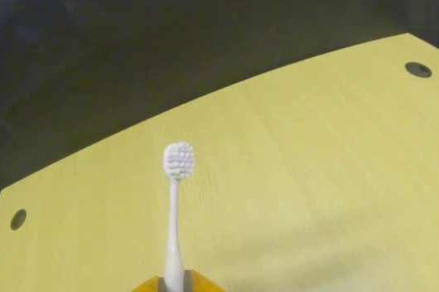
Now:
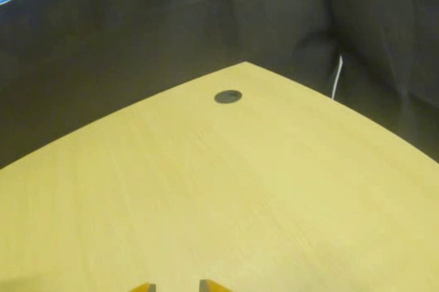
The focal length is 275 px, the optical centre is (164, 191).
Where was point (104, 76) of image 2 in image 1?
[285, 25]
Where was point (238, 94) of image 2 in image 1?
[426, 68]
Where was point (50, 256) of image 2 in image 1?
[290, 249]
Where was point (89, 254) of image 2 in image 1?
[347, 247]
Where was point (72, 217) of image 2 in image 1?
[304, 197]
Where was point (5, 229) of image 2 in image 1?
[195, 206]
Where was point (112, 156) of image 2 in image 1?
[323, 122]
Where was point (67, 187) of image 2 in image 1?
[277, 155]
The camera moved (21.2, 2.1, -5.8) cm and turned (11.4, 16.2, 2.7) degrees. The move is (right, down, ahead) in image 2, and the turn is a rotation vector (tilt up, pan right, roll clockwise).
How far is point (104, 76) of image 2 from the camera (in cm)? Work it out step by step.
Same point in image 1: (285, 25)
Lens distortion: too large to triangulate
Depth ≈ 53.8 cm
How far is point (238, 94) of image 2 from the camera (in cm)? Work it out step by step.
Same point in image 1: (426, 68)
Lens distortion: too large to triangulate
Depth ≈ 49.7 cm
